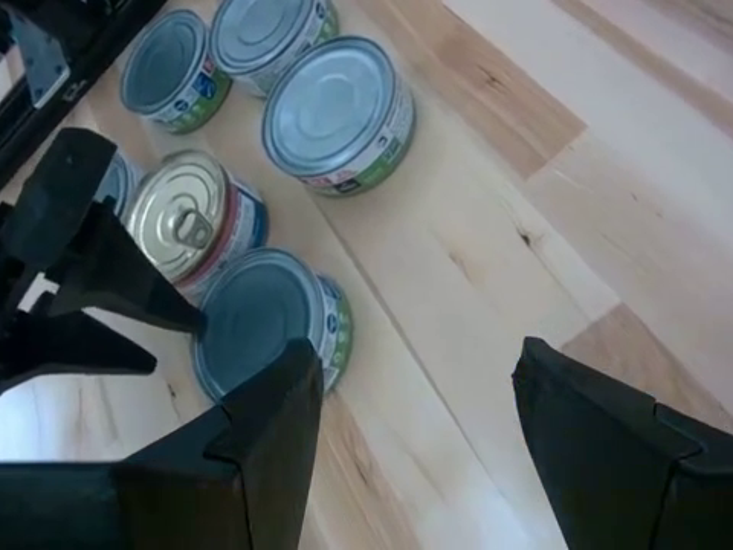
From where this photo was taken, how far away is the spot at pixel (451,469)? A rough figure will do.
It's roughly 9 inches from the lens.
Identify the one closer to the camera: the spot at pixel (194,397) or the spot at pixel (694,115).
Should be the spot at pixel (694,115).
Estimate depth: the spot at pixel (78,407). A rough figure will do.
Its depth is about 14 inches.
Can you tell how far the spot at pixel (692,57) is from the camera? A rough figure will do.
Maybe 9 inches.
What depth would a depth sensor at the camera report for the spot at pixel (92,161)? A rough figure will do.
Estimated at 8 inches.
I'd like the distance from the camera to the spot at pixel (176,358). A rough figure will do.
Its depth is about 13 inches.
From the spot at pixel (451,469), how far is the spot at pixel (194,397)? A rough figure will do.
About 7 inches, straight-line.
